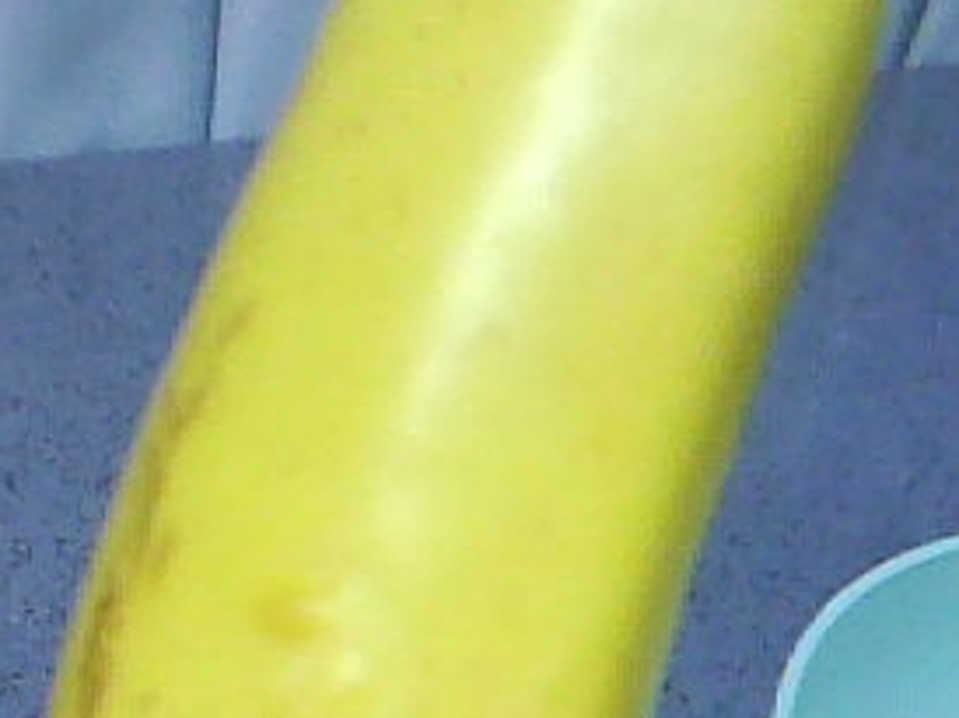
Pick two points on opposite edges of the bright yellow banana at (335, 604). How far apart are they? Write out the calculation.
Real size ≈ 3.5 cm
Endpoints: (96, 554), (658, 672)
Size in pixels = √((658 - 96)² + (672 - 554)²) = 574 px
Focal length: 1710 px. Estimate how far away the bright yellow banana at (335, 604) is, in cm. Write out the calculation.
Distance from the camera = focal length · real size / size in pixels = 1710 · 3.5 / 574 = 10.4 cm
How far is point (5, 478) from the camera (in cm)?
50.7
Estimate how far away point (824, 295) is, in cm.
65.0
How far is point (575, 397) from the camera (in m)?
0.10
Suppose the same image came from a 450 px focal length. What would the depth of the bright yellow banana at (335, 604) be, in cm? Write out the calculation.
Distance from the camera = focal length · real size / size in pixels = 450 · 3.5 / 574 = 2.7 cm
